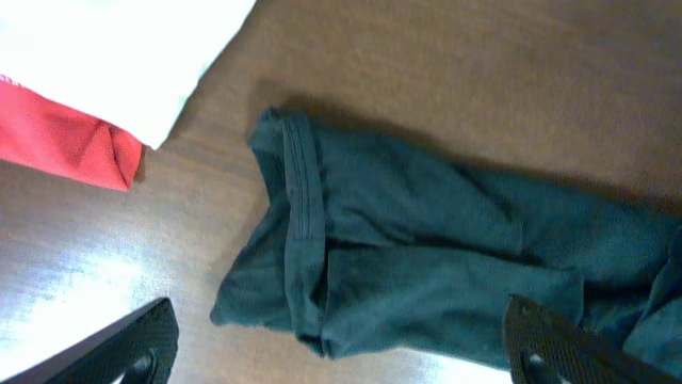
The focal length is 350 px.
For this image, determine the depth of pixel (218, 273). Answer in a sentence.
Along the camera's viewing axis, pixel (218, 273) is 29.3 cm out.
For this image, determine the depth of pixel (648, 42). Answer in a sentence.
Along the camera's viewing axis, pixel (648, 42) is 26.9 cm out.
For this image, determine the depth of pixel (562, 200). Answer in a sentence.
Along the camera's viewing axis, pixel (562, 200) is 27.6 cm out.
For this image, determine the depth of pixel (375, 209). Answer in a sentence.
Along the camera's viewing axis, pixel (375, 209) is 26.5 cm out.
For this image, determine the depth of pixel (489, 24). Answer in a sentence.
Along the camera's viewing axis, pixel (489, 24) is 26.8 cm out.
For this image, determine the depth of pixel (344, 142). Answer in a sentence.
Along the camera's viewing axis, pixel (344, 142) is 25.9 cm out.
